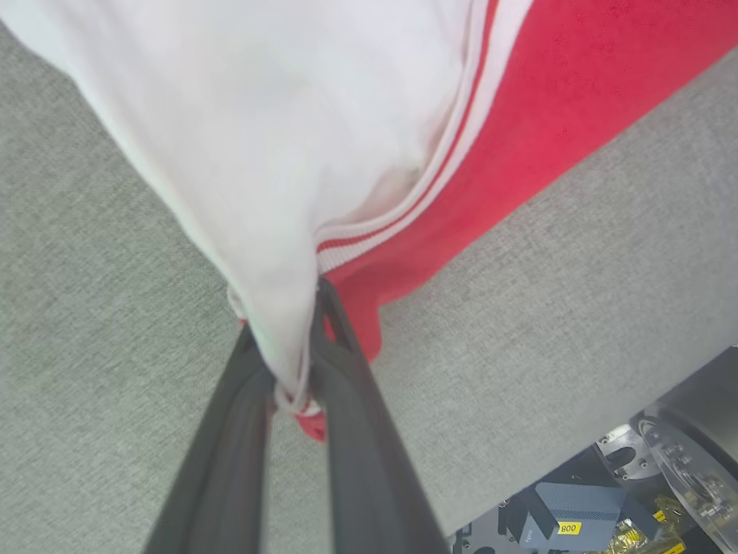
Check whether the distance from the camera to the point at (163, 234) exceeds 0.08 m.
Yes.
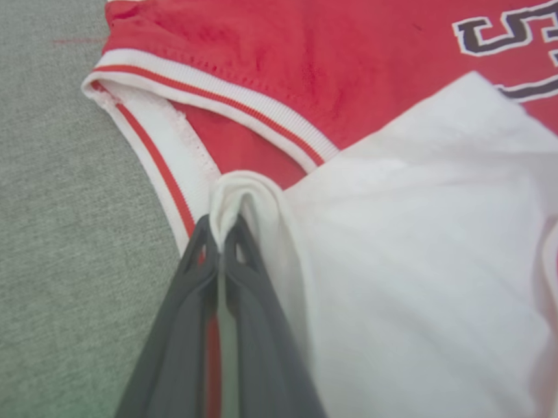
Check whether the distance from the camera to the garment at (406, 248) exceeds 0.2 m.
No.
